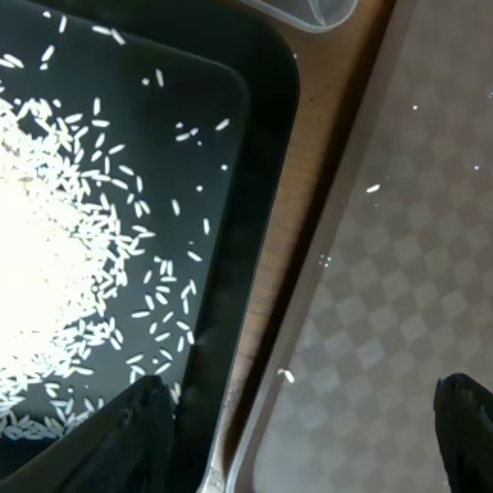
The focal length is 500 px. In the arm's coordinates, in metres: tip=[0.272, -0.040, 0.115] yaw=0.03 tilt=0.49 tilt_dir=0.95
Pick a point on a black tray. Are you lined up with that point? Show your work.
Black tray: pixel (215, 49)
Spot straight below the gripper: (209, 284)
Offset right in the image: about 0.002 m
Offset up in the image: about 0.095 m
Image right, in the arm's axes = (cos(yaw), sin(yaw)) = (cos(0.03), sin(0.03)) = (1.000, 0.030)
Image up, in the arm's axes = (-sin(yaw), cos(yaw)) = (-0.030, 1.000)
Move = offset right * image right + offset up * image up = 0.002 * (1.000, 0.030) + 0.095 * (-0.030, 1.000) = (-0.001, 0.095) m
Goal = tip + move = (0.272, -0.040) + (-0.001, 0.095) = (0.271, 0.055) m
Distance to move = sqrt((-0.001)^2 + 0.095^2) = 0.095 m
Lined up (within 0.02 m)? 0.095 >= 0.02, so no
